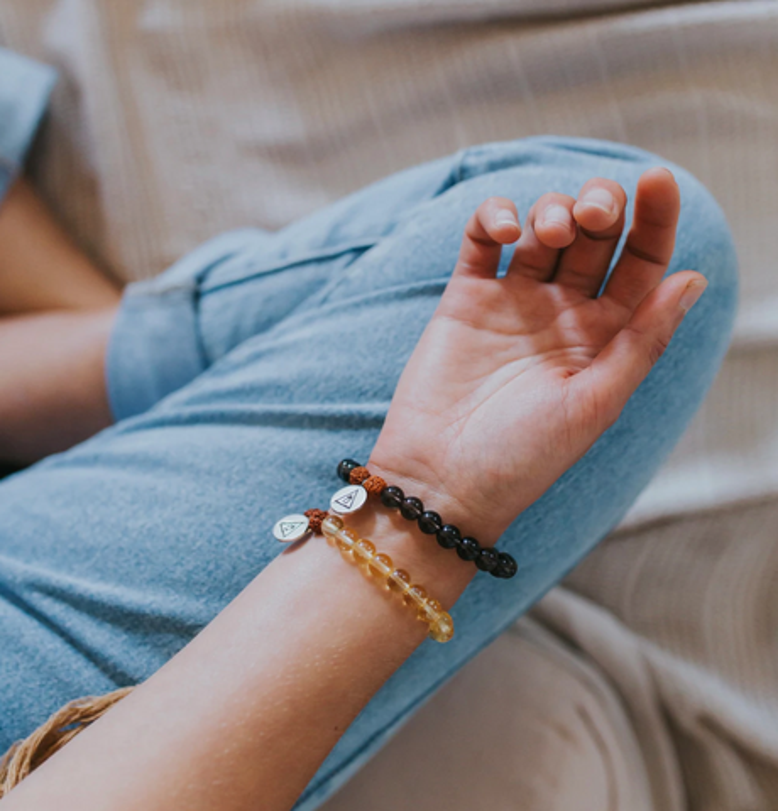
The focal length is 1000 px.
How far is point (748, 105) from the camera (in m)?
0.505
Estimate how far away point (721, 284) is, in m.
0.398
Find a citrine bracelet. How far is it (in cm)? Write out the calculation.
Location: (369, 565)
Endpoints: (286, 516), (452, 624)
Apparent size = sqrt((452 - 286)^2 + (624 - 516)^2) = 198 px
Actual size ≈ 6.9 cm
Distance from the camera = focal length * actual size / apparent size = 1000 * 6.9 / 198 = 34.8 cm
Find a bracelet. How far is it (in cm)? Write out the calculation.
Location: (416, 516)
Endpoints: (339, 475), (515, 571)
Apparent size = sqrt((515 - 339)^2 + (571 - 475)^2) = 200 px
Actual size ≈ 7.1 cm
Distance from the camera = focal length * actual size / apparent size = 1000 * 7.1 / 200 = 35.5 cm
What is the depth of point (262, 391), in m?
0.402
